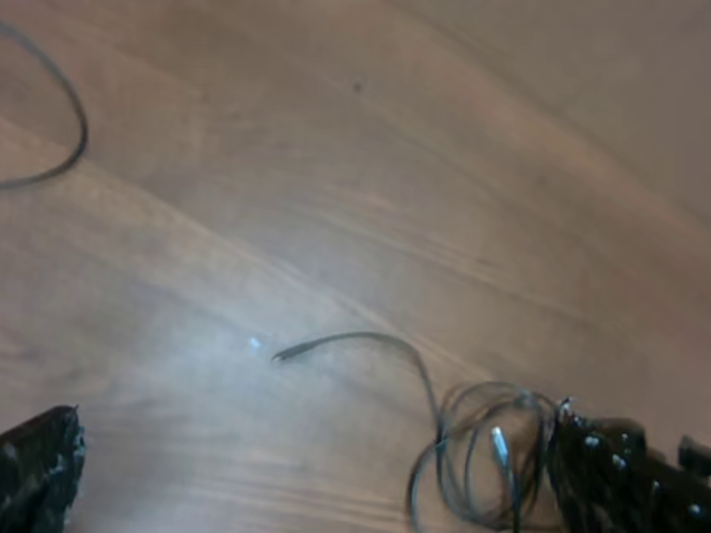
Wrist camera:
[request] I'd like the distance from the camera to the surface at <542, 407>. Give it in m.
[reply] 0.566 meters
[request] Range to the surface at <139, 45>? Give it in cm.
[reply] 45.7 centimeters
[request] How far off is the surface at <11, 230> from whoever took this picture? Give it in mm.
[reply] 380 millimeters
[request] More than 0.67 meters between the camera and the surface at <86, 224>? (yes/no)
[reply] no
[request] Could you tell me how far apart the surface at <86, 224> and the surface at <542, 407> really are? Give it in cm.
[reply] 51.8 centimeters
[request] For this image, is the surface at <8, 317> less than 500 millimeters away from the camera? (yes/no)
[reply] yes
